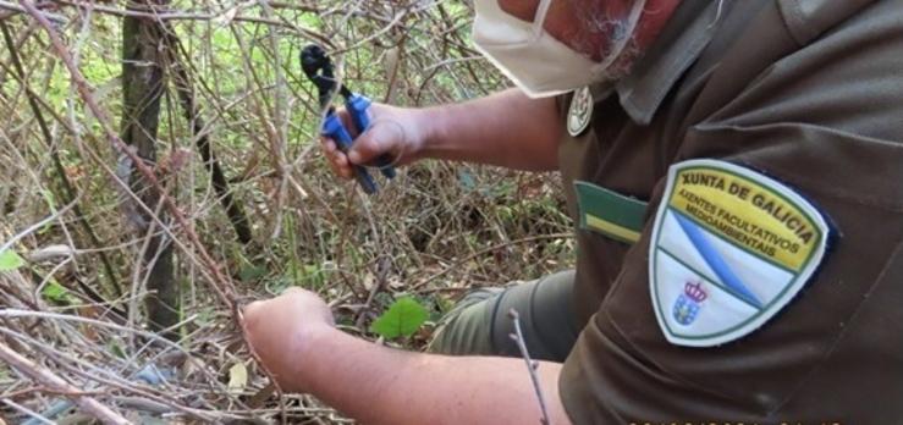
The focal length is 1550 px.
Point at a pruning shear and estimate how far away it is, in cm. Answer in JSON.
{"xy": [332, 120], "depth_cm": 156.2}
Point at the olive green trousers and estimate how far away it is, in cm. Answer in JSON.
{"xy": [497, 326], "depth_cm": 166.1}
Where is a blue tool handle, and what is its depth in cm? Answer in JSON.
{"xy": [364, 123], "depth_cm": 159.0}
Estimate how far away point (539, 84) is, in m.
1.424
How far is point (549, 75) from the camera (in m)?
1.395
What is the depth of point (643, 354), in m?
1.180
